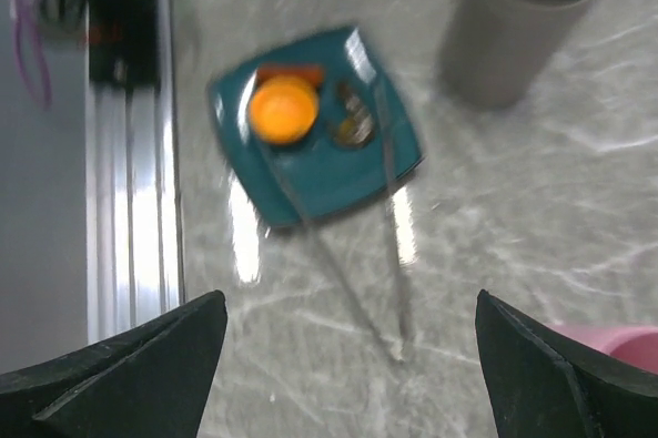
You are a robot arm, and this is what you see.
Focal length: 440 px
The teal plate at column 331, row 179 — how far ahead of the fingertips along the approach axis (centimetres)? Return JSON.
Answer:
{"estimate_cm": 25.1}
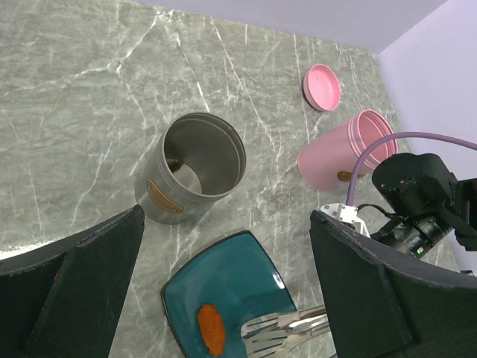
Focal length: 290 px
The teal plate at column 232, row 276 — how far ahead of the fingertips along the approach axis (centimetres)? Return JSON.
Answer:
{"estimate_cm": 9.1}
